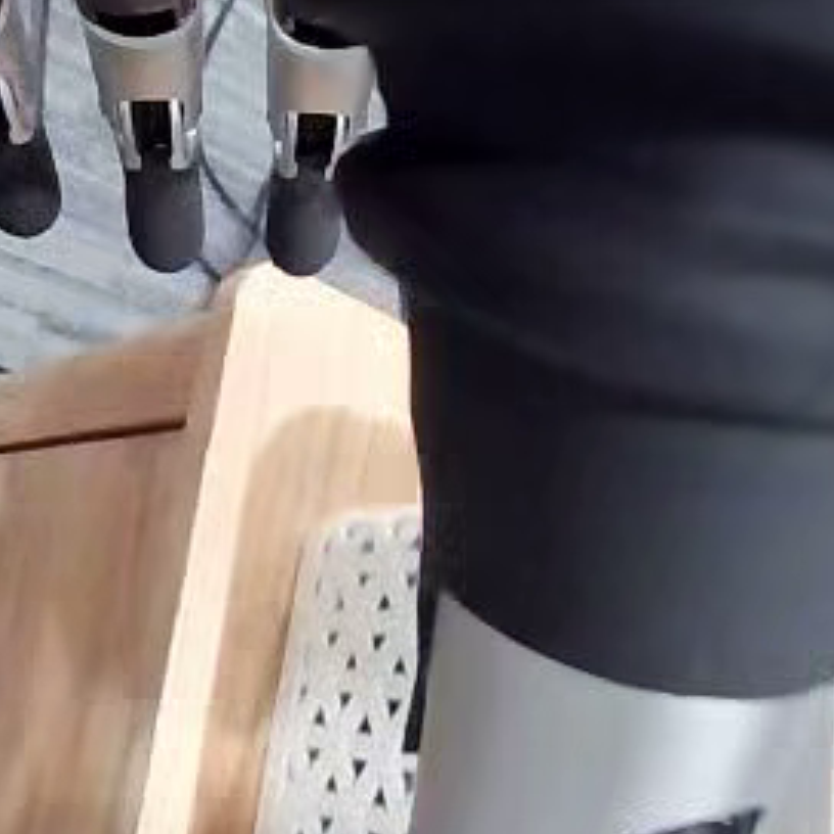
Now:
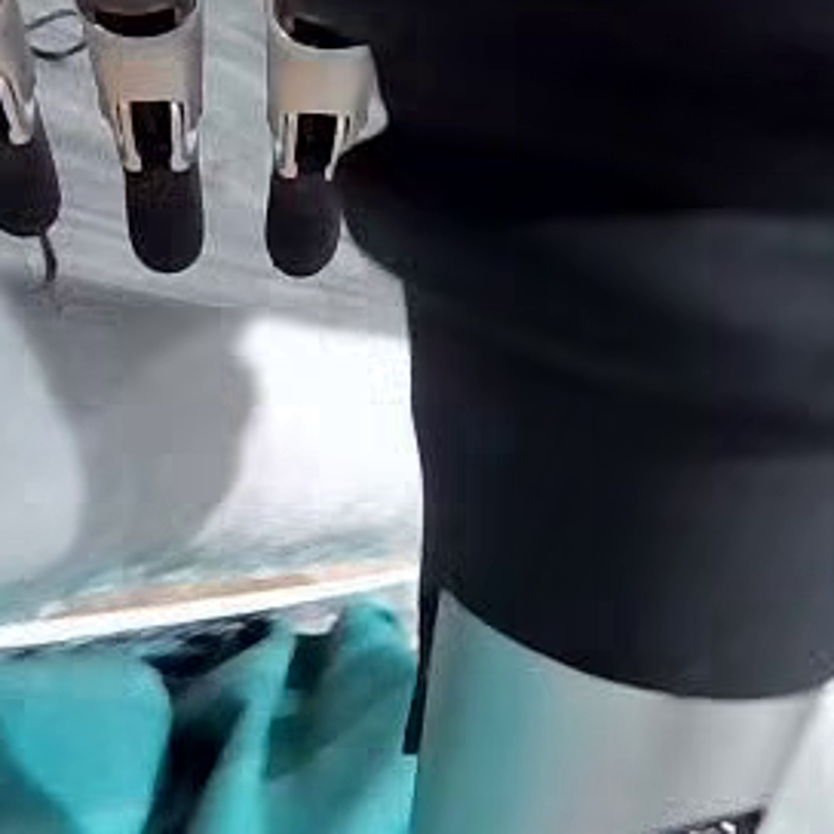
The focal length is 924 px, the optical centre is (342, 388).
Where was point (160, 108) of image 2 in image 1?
on the gripper
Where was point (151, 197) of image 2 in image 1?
on the gripper
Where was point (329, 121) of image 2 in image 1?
on the gripper
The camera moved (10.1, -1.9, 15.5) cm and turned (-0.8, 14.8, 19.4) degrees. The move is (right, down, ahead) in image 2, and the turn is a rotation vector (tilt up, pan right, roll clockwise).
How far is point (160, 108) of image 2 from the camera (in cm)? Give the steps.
In image 1: it moves with the camera, so can't triangulate
Estimated depth: about 16.6 cm
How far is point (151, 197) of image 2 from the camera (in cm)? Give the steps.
In image 1: it moves with the camera, so can't triangulate
Estimated depth: about 18.4 cm
